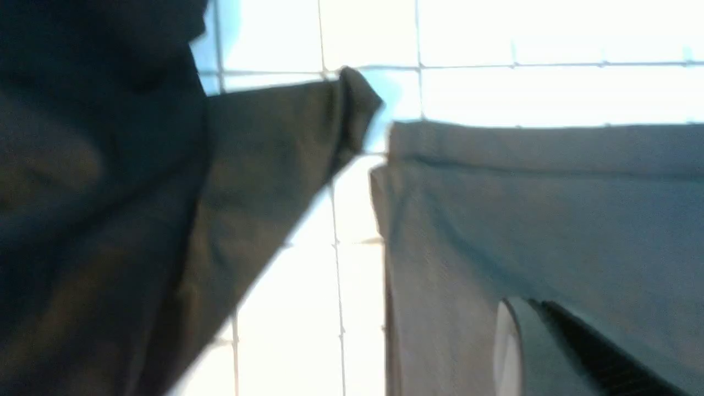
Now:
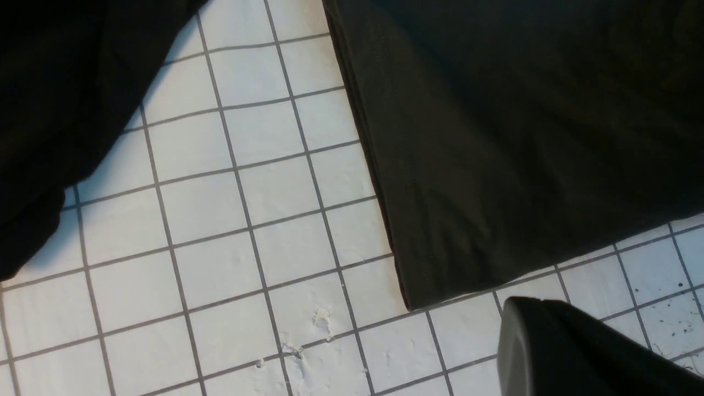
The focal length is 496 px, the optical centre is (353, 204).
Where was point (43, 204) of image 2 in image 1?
out of view
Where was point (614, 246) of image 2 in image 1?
out of view
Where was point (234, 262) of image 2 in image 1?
out of view
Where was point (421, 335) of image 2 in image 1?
out of view
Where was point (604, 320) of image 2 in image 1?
out of view
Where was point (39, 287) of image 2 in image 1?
out of view
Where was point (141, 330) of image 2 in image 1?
out of view
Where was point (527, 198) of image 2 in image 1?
out of view
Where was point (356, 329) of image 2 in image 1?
out of view
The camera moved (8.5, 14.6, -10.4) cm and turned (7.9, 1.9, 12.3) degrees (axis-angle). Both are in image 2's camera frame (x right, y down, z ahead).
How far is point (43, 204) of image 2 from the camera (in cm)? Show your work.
In image 1: out of view, so can't triangulate
Depth by eye ≈ 26.7 cm
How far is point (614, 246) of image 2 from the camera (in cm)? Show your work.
In image 1: out of view, so can't triangulate
Depth by eye ≈ 34.5 cm
